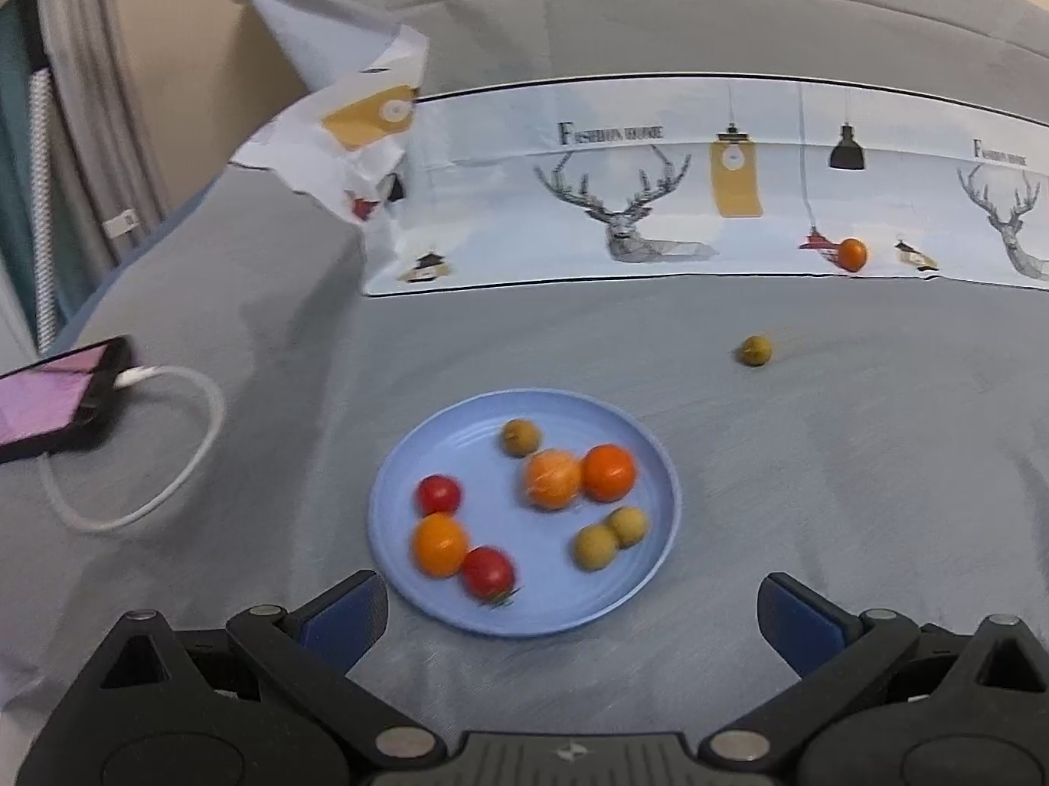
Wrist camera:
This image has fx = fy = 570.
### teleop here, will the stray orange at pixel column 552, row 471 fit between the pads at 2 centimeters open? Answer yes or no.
no

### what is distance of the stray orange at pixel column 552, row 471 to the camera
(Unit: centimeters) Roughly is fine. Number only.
36

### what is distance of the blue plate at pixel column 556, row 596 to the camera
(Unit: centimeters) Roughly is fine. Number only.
32

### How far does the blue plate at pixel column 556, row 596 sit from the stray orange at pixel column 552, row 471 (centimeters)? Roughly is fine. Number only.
8

